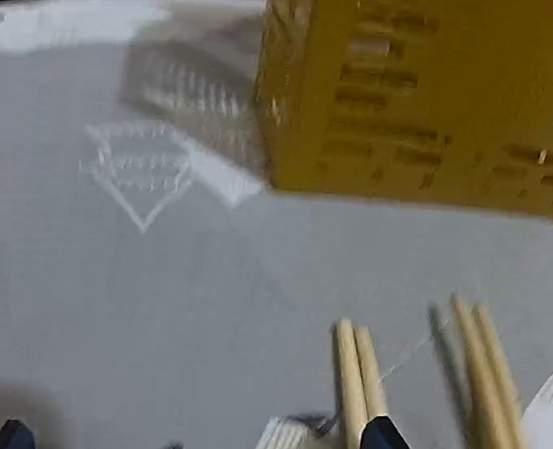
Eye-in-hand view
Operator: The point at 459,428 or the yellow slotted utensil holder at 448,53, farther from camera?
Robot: The yellow slotted utensil holder at 448,53 is farther.
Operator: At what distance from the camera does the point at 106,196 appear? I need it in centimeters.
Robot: Looks like 17.4 centimeters.
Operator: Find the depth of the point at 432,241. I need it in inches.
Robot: That's 7.5 inches.
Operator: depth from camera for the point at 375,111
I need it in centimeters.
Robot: About 17.6 centimeters from the camera.
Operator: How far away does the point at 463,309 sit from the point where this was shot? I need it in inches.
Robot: Estimated at 6.4 inches.
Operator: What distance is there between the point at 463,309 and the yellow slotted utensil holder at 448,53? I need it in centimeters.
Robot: Best guess: 8.7 centimeters.
